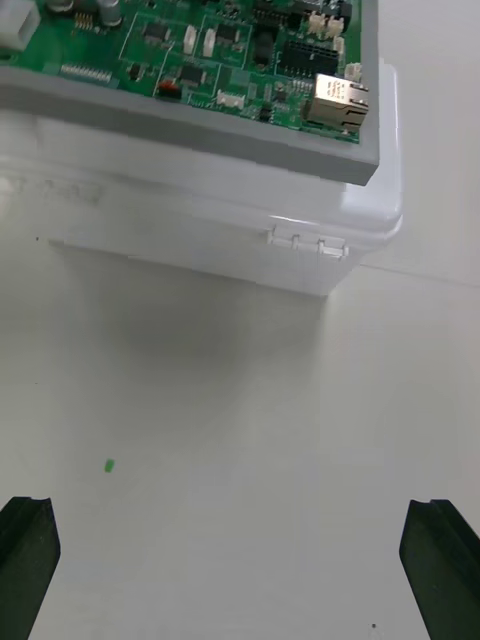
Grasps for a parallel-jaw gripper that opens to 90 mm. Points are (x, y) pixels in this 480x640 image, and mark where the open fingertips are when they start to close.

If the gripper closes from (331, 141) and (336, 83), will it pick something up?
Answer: Yes

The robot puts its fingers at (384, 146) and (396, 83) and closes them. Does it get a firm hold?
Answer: No

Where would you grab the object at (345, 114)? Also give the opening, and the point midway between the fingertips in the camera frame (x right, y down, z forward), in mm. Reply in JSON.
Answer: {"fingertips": [[315, 63], [350, 165]], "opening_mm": 64, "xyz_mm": [46, -98, 182]}

